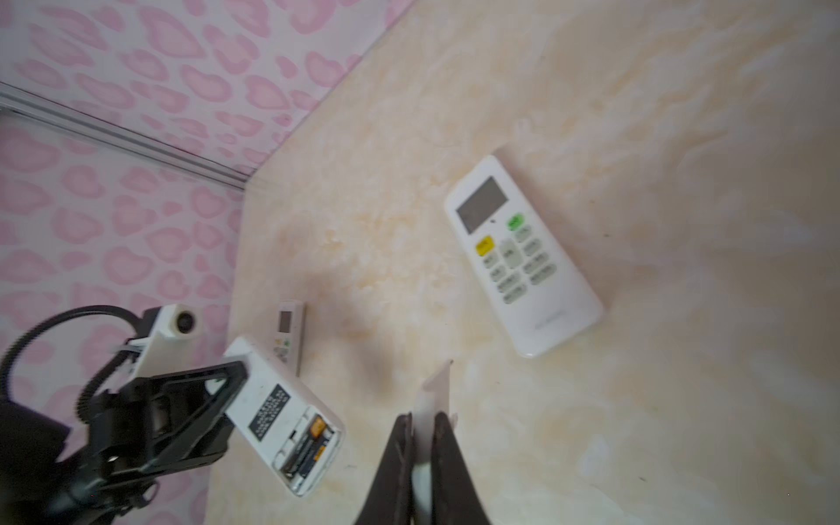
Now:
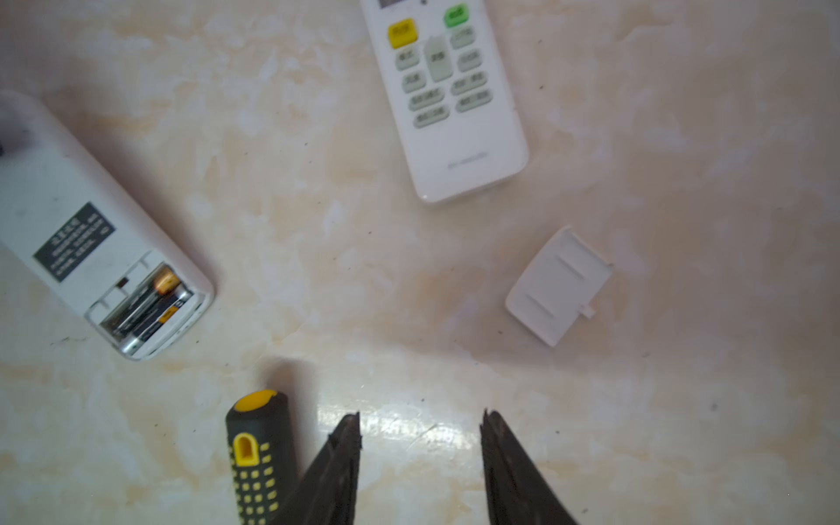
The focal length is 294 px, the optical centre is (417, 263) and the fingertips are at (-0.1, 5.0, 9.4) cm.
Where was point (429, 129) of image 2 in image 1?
[515, 303]
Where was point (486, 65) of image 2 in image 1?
[545, 246]
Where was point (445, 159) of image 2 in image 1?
[532, 322]
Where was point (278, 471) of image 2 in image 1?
out of view
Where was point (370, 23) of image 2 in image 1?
[464, 246]
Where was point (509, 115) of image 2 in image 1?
[575, 276]
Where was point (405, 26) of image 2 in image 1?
[484, 241]
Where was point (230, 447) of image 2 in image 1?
out of view
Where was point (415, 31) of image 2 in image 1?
[491, 241]
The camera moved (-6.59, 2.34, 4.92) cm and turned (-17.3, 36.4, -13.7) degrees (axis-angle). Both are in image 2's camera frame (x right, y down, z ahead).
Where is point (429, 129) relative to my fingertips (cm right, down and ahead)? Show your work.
In image 1: (515, 303)
Lens distortion: small
Without the rotation = (515, 303) rotated by (17.3, -36.4, 13.7) degrees = (321, 210)
Parallax in x = 321 - 429 = -108 px
Pixels from centre = 321 - 417 = -96 px
Depth = (focal length * move right - pixels from centre * move ahead) / parallax = (294 * (-6.59) - (-96) * 4.92) / (-108) = (-1937.46 - (-472.32)) / (-108) = -1465.14 / (-108) = 13.6 cm
Right of the camera ~ 0.6 cm
Down from the camera ~ -5.8 cm
Offset = (right, down, depth) - fingertips = (0.6, -5.8, 13.6) - (-0.1, 5.0, 9.4) = (0.7, -10.8, 4.2) cm
Between the fingers? no
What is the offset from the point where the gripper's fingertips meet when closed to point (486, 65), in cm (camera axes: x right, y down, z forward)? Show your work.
In image 1: (545, 246)
Lens distortion: small
Without the rotation = (545, 246) rotated by (17.3, -36.4, 13.7) degrees = (363, 163)
Parallax in x = 363 - 486 = -123 px
Pixels from centre = 363 - 417 = -54 px
Depth = (focal length * move right - pixels from centre * move ahead) / parallax = (294 * (-6.59) - (-54) * 4.92) / (-123) = (-1937.46 - (-265.68)) / (-123) = -1671.78 / (-123) = 13.6 cm
Right of the camera ~ 3.2 cm
Down from the camera ~ -8.6 cm
Offset = (right, down, depth) - fingertips = (3.2, -8.6, 13.6) - (-0.1, 5.0, 9.4) = (3.3, -13.6, 4.2) cm
Between the fingers? no
